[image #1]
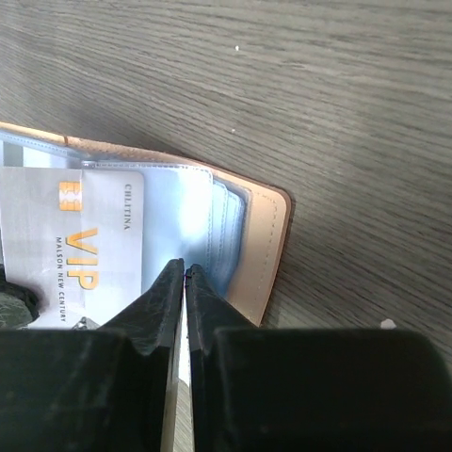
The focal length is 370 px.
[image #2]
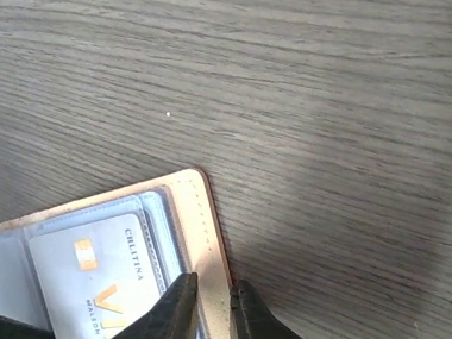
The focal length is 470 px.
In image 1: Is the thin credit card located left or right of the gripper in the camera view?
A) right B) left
B

